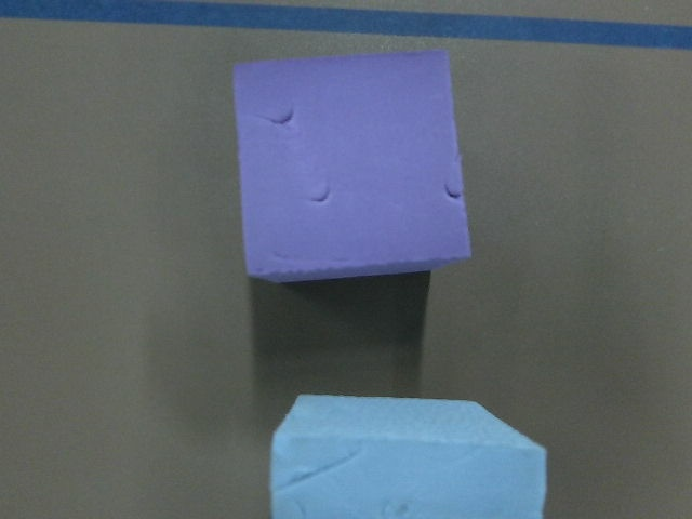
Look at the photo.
Prompt: At what distance from the camera does the point at (579, 414) appear? No need to be exact.
Response: 8 inches

Prompt: What's the z-distance of the point at (158, 190) from the camera? No need to be exact.
Response: 8 inches

Prompt: What's farther from the viewpoint: the point at (641, 343) or the point at (406, 180)?
Response: the point at (641, 343)

Prompt: Tell me the distance from the viewpoint to the point at (345, 231). No need to be exact.
Response: 5 inches

Prompt: what is distance of the point at (209, 484) to the camera
No need to be exact.
Response: 7 inches

Prompt: Report the depth value at the point at (148, 40). No need to be exact.
Response: 8 inches

Prompt: what is distance between the point at (148, 40) and the point at (641, 343)
No need to be exact.
Response: 9 inches

Prompt: Give the 3D distance separating the point at (209, 484) and the point at (406, 180). No need to be exact.
Response: 5 inches

